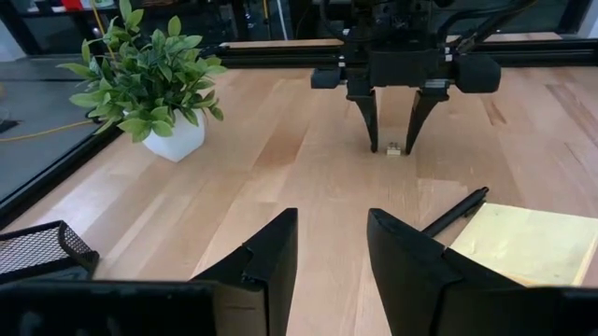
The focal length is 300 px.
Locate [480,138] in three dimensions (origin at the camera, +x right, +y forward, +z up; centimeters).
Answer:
(21.6, 36.3, 3.9)

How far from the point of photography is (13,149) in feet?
7.265

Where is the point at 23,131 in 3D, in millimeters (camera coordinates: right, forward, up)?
(-2264, 2439, 327)

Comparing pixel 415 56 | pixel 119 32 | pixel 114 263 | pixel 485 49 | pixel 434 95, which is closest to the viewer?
pixel 415 56

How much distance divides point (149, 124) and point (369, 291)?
0.264 metres

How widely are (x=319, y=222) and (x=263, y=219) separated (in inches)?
2.21

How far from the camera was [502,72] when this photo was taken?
1.611ft

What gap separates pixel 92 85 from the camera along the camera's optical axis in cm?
33.4

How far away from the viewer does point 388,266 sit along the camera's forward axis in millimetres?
86

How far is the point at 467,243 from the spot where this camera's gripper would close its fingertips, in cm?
18.3

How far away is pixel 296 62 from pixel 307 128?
234 mm

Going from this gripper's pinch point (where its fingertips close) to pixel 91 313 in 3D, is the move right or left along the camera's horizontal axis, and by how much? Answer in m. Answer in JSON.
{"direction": "left", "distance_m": 0.035}

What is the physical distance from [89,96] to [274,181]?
8.20 inches

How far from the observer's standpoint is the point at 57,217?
1.102ft

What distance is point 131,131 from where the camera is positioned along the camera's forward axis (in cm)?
30.4

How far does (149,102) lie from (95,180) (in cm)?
14.0

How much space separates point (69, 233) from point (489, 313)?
309mm

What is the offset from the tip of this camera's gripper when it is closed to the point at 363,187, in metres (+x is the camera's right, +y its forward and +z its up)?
(0.054, 0.211, 0.002)

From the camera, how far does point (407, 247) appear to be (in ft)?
0.246

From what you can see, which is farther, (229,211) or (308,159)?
(308,159)

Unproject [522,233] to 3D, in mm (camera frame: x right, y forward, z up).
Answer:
(166, 225, -47)

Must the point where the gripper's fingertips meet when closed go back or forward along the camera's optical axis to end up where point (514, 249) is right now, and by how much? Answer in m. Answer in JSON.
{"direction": "forward", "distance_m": 0.107}

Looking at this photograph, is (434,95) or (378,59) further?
(434,95)

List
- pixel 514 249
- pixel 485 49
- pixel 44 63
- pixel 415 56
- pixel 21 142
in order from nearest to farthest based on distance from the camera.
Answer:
1. pixel 514 249
2. pixel 415 56
3. pixel 485 49
4. pixel 21 142
5. pixel 44 63

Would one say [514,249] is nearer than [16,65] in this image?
Yes

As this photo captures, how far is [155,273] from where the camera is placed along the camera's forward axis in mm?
266

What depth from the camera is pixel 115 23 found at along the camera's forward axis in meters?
0.352
